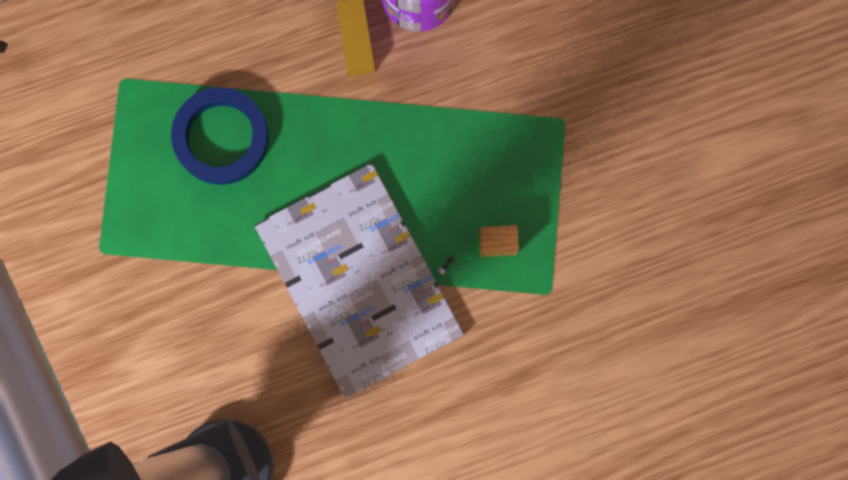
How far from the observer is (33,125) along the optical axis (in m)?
1.576

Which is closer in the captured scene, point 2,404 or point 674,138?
point 2,404

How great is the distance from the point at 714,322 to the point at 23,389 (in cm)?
91.4

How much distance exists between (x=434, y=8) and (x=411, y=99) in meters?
0.122

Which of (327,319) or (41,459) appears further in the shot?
(327,319)

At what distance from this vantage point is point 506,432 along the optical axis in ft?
5.033

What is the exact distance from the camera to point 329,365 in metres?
1.526

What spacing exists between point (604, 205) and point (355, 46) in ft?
1.105

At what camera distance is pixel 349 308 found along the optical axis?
1.533m

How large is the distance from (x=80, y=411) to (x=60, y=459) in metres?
0.737

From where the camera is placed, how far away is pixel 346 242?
1.542 metres

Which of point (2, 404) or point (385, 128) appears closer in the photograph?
point (2, 404)

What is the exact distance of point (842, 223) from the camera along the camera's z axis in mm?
1563

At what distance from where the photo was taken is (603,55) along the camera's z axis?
1.586 meters

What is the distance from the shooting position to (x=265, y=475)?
1.494m

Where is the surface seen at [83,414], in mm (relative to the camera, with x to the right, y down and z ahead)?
(-382, 196, 1536)

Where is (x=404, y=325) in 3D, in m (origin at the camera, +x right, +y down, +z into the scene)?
(-0.022, 0.096, 1.531)
